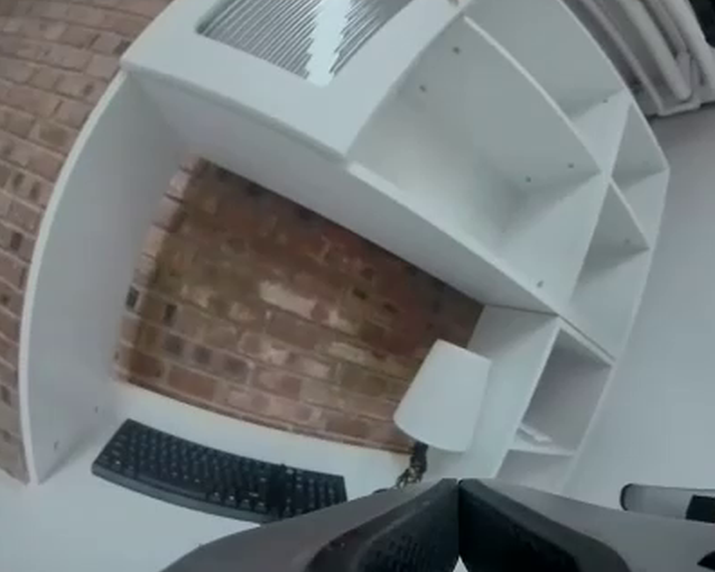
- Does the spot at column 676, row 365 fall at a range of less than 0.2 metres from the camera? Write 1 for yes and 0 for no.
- 0
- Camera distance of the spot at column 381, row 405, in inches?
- It's 25.7 inches away.
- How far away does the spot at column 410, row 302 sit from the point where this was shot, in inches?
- Depth: 26.2 inches.
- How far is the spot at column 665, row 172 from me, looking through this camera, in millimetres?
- Looks like 495 millimetres.
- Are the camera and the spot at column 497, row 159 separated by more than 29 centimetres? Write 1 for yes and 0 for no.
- 1
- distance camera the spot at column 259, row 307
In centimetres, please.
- About 60.9 centimetres from the camera.
